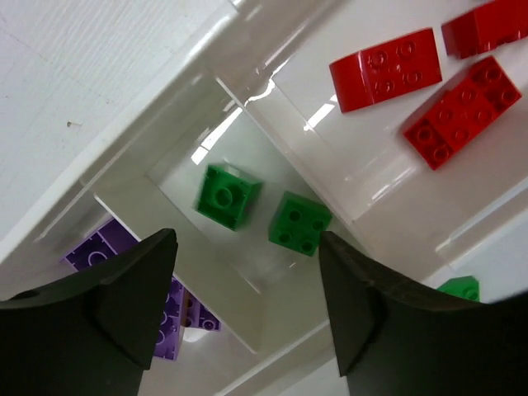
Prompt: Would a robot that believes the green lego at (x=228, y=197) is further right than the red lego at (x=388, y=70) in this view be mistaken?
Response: yes

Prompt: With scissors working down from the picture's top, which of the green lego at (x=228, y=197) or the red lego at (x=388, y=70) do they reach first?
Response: the red lego

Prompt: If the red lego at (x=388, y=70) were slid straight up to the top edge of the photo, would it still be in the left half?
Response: no

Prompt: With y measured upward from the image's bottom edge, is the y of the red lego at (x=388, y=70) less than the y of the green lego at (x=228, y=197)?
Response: no

